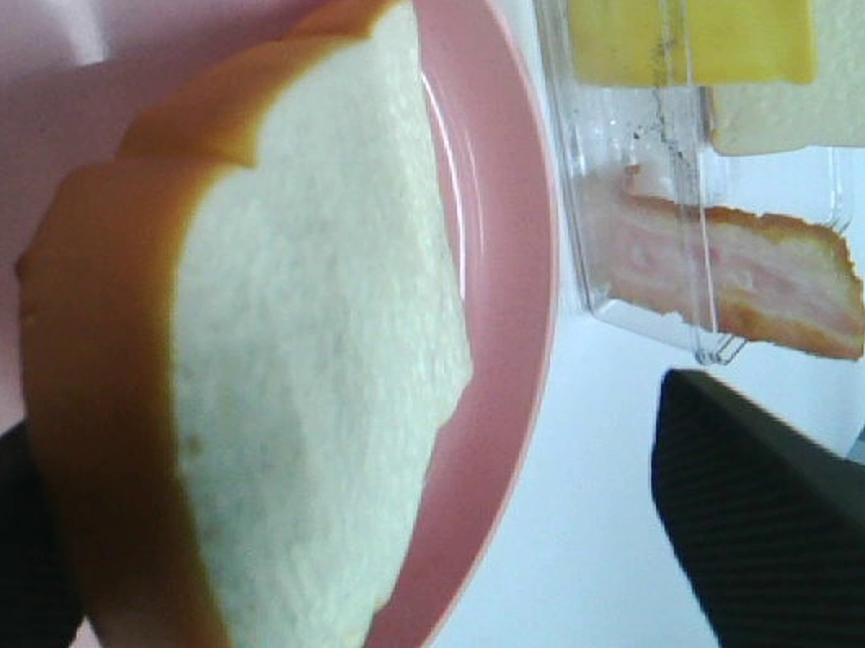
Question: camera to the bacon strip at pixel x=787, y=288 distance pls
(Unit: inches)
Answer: Around 9.2 inches.

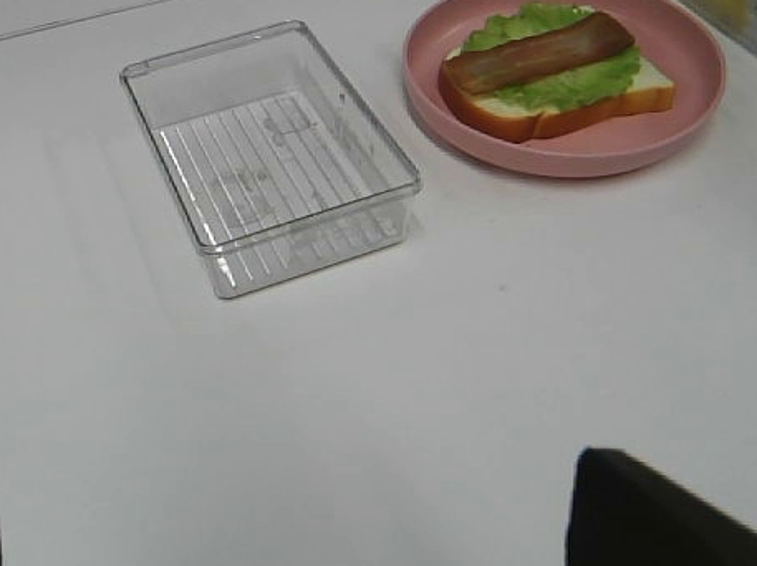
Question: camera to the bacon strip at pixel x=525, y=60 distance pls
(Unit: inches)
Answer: Around 21.6 inches.

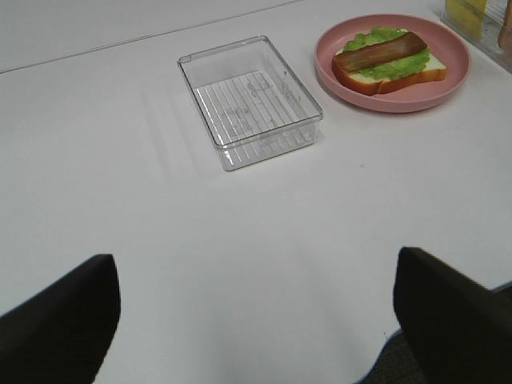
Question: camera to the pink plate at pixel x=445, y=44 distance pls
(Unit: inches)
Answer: Around 22.6 inches.

